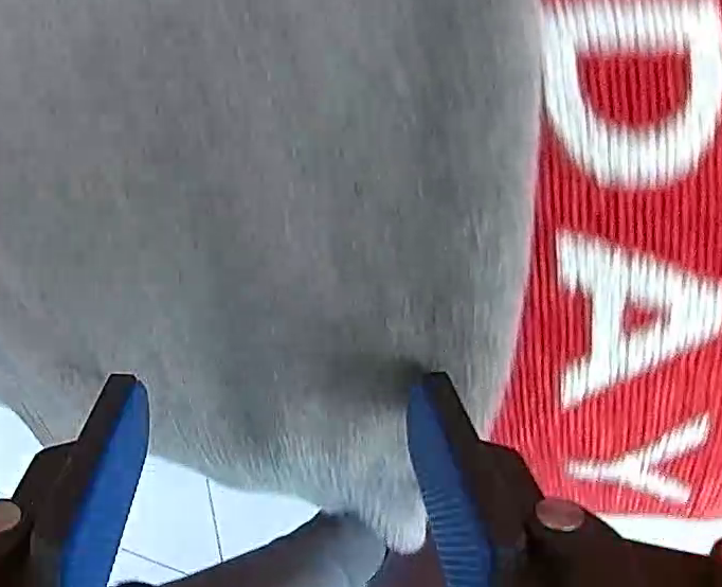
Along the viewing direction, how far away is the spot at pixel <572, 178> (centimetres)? 10.3 centimetres from the camera.
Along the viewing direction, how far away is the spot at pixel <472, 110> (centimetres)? 10.2 centimetres from the camera.
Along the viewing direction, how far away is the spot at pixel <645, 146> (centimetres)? 9.6 centimetres from the camera.
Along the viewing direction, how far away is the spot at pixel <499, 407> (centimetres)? 13.0 centimetres from the camera.
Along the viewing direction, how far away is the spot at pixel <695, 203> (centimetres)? 9.6 centimetres from the camera.
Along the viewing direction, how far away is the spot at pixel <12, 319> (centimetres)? 17.9 centimetres from the camera.
